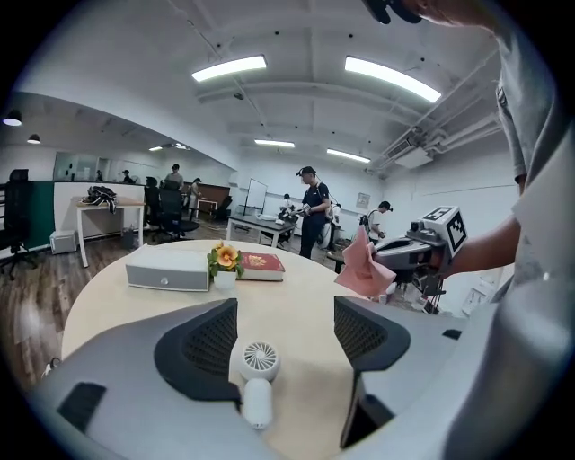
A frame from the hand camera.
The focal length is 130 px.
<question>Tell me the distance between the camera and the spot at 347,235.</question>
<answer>Roughly 16.1 feet</answer>
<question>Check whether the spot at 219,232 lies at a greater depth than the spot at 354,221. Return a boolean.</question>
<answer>False</answer>
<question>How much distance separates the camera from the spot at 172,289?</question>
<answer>Roughly 1.0 feet</answer>
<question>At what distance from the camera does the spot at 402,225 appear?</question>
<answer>Roughly 9.8 feet</answer>
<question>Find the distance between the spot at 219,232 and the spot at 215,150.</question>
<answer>Roughly 8.7 feet</answer>
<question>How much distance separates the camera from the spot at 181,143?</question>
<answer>Roughly 8.3 feet</answer>
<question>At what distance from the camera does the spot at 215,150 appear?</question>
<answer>Roughly 12.1 feet</answer>
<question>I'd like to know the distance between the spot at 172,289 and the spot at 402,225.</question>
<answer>Roughly 14.3 feet</answer>
